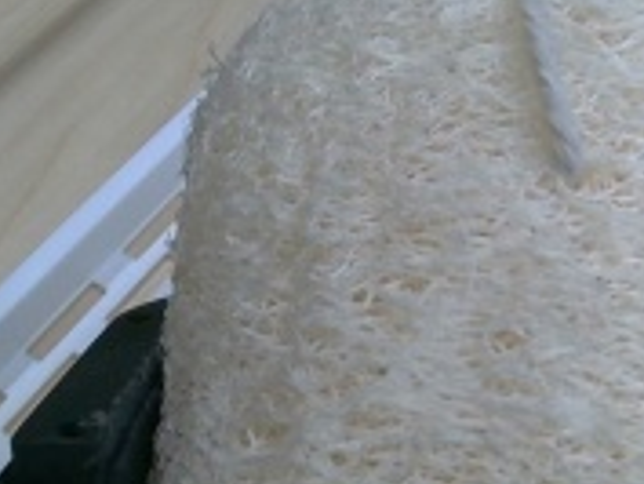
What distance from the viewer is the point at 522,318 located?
6.1 centimetres

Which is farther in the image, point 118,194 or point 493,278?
point 118,194

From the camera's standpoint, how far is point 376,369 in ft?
0.204

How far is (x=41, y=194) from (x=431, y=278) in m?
0.166

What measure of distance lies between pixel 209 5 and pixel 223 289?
191 mm

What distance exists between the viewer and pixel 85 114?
223mm

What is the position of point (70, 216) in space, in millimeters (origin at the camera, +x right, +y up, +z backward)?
(-57, 5, -186)

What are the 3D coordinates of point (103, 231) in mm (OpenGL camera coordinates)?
(-50, 2, -188)

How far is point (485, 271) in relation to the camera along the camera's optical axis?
6.3 centimetres

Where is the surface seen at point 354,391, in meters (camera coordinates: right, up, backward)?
(0.003, -0.012, -0.062)

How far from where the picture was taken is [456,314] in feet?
0.204

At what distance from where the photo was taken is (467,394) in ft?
0.196

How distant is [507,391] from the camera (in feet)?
0.195

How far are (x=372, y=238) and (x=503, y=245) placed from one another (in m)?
0.011

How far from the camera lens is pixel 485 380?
0.060 metres

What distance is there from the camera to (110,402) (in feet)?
0.239

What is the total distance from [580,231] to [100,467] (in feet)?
0.148

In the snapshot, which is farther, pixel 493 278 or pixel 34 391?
pixel 34 391

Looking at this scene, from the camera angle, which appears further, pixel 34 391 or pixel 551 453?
pixel 34 391
